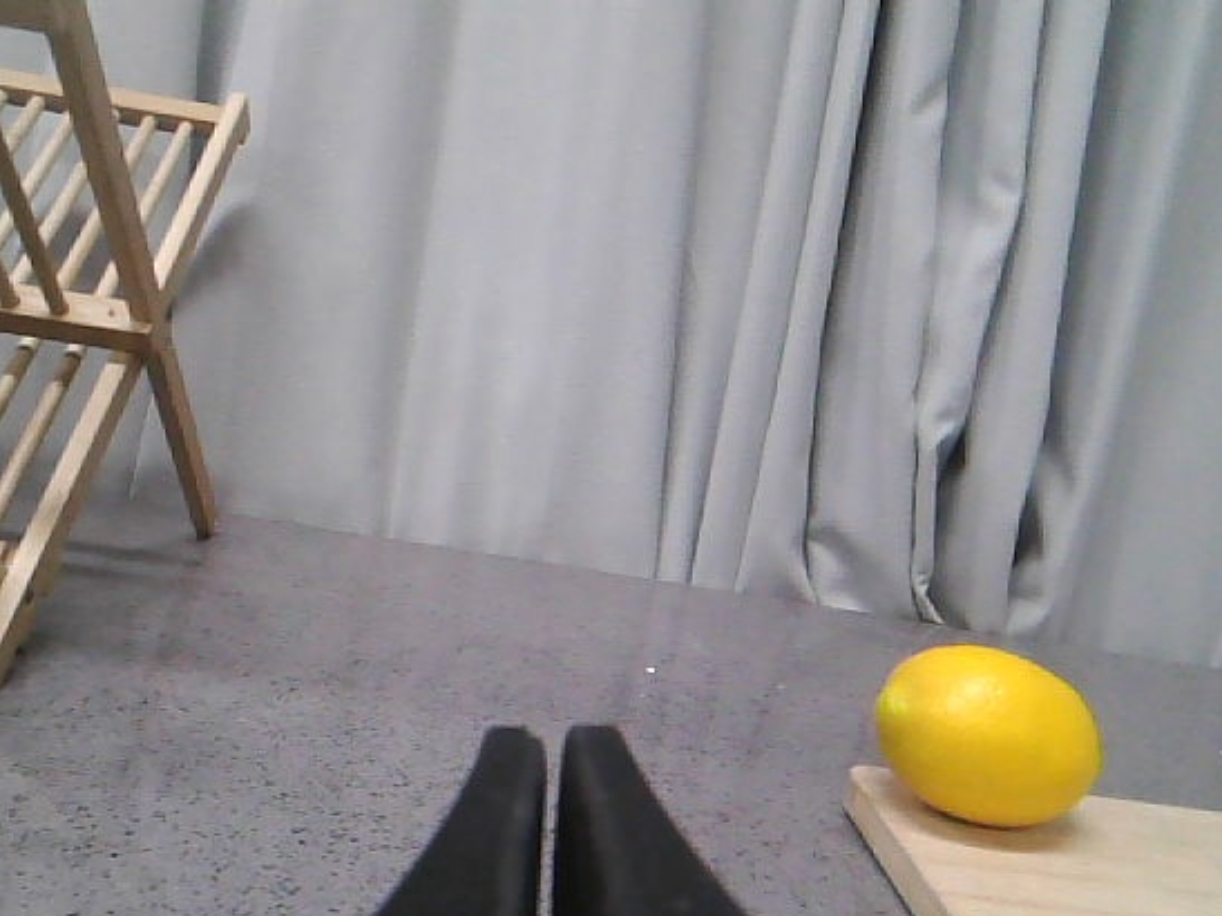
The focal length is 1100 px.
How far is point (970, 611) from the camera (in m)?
0.785
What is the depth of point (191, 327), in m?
0.741
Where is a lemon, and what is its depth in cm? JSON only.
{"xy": [988, 736], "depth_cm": 38.5}
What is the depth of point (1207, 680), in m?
0.750
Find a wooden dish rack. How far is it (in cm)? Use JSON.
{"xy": [25, 211], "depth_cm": 46.6}
